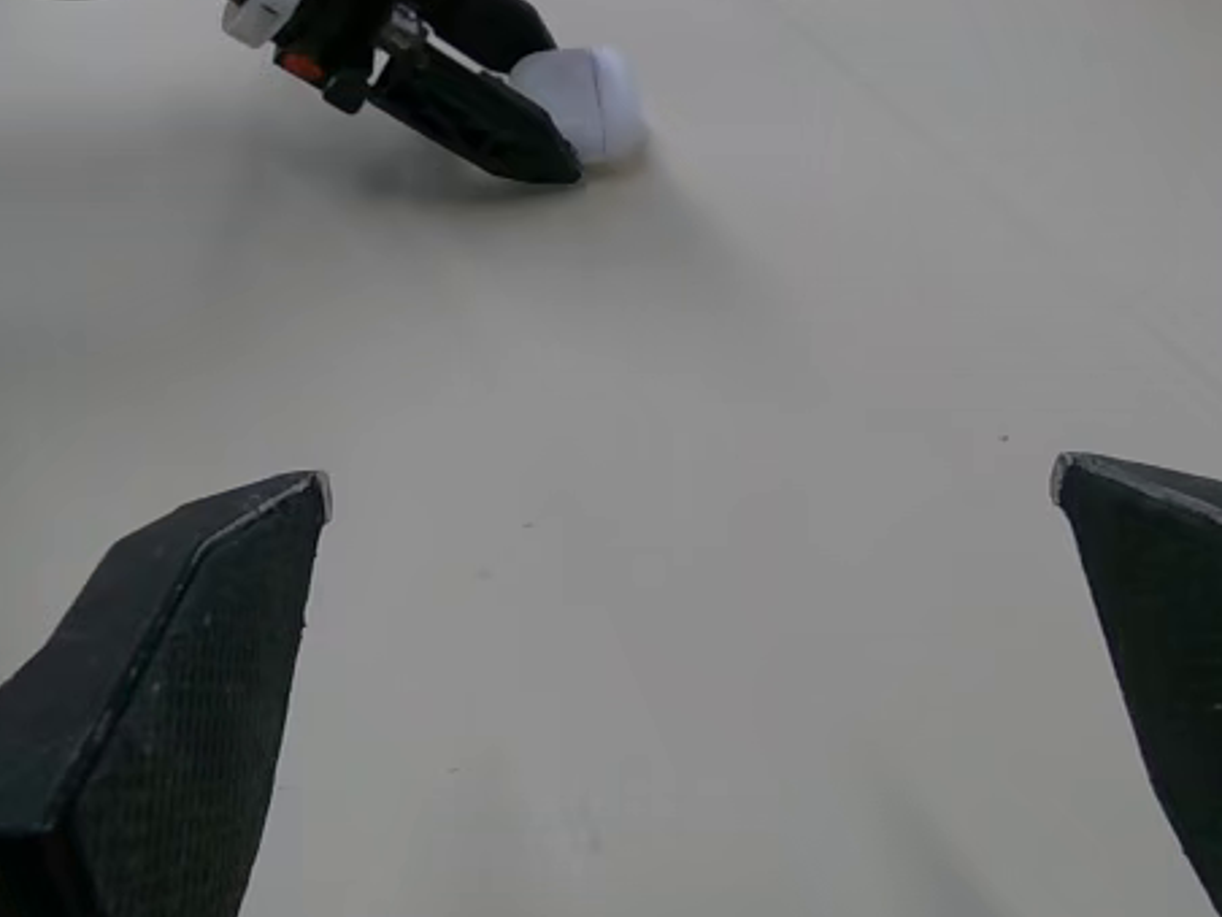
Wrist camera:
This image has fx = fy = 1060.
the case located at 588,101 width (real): 0.047 meters
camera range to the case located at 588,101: 0.363 meters
